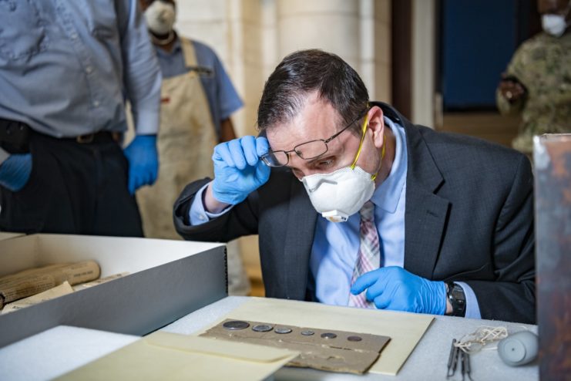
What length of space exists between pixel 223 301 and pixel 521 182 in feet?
2.27

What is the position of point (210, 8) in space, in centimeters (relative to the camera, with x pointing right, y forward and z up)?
(-44, 362, 107)

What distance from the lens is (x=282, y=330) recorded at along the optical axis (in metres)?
0.90

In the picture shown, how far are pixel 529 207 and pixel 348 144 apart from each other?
1.42 feet

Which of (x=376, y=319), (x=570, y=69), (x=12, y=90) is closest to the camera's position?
(x=376, y=319)

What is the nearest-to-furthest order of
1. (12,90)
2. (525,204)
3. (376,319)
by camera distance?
(376,319) → (525,204) → (12,90)

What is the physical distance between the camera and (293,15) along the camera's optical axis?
11.4ft

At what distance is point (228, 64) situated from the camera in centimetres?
363

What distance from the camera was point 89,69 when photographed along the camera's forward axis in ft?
6.26

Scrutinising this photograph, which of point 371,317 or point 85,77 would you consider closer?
point 371,317

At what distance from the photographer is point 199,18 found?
12.0 feet

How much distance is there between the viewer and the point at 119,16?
2125mm

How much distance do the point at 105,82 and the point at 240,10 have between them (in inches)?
70.0

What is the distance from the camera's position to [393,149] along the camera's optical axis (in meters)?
1.40

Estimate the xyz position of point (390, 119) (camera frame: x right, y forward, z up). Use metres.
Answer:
(0.25, 1.49, 0.17)

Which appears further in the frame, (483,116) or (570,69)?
(483,116)

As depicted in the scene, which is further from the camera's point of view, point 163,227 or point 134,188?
point 163,227

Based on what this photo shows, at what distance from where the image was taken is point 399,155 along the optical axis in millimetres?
1388

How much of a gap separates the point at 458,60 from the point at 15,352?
4.45m

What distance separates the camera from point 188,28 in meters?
3.67

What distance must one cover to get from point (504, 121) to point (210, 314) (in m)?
4.24

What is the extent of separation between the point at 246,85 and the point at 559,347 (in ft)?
10.4

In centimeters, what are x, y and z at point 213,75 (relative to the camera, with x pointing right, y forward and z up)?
(-38, 321, 60)
